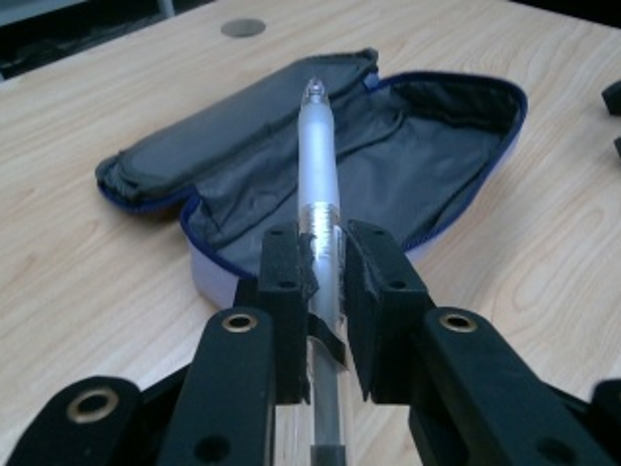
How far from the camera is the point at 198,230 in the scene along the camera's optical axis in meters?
0.237

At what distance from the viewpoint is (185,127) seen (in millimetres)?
310

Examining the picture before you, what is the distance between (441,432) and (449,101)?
0.280 metres

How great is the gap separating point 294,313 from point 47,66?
45.8 cm

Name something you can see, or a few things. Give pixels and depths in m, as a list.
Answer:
- pencil case (414, 154): 0.300 m
- pen (319, 166): 0.128 m

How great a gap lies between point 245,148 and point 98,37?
205.7 centimetres

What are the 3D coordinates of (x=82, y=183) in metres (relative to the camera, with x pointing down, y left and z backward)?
(-0.036, 0.164, -0.292)

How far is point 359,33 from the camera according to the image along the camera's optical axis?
448 mm

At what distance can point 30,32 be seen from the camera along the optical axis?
72.07 inches

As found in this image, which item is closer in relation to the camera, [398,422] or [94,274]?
[398,422]

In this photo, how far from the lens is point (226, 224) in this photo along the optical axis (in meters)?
0.257

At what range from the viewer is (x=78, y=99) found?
0.365 meters

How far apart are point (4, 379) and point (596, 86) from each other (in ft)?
1.571

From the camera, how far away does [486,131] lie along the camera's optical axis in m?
0.294

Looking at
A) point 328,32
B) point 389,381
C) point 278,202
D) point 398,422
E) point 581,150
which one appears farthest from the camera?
point 328,32

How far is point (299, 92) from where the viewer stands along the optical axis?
0.317 meters

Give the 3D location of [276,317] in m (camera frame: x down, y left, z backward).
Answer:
(0.016, 0.006, -0.078)

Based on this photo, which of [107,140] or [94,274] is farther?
[107,140]
